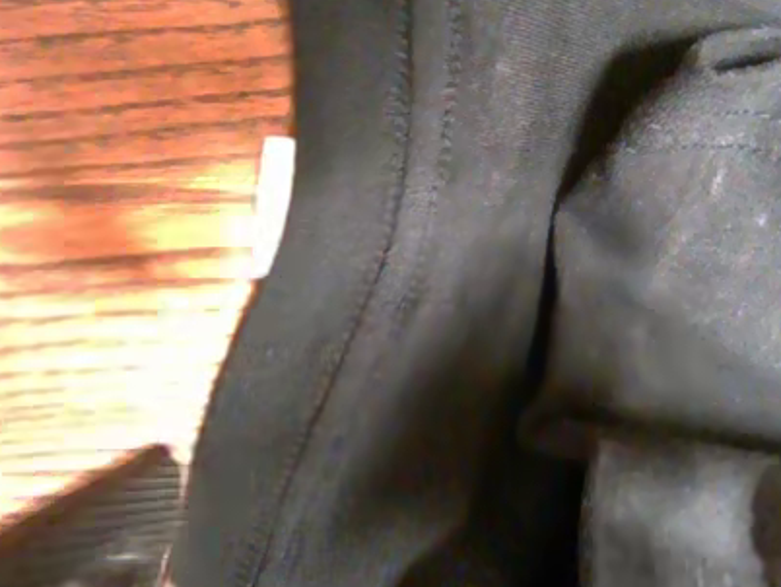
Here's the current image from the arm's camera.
Do I correct left or right to get aligned with the small white tag?
Answer: The small white tag lies to the gripper's left.
Gripper-frame vertical error to the small white tag?
Answer: In the end effector frame, the vertical misalignment between the approach axis and the small white tag is 32 mm up.
How far to go forward till I'm level with the small white tag?
Answer: The axial distance from the jaws to the small white tag is 35 mm.
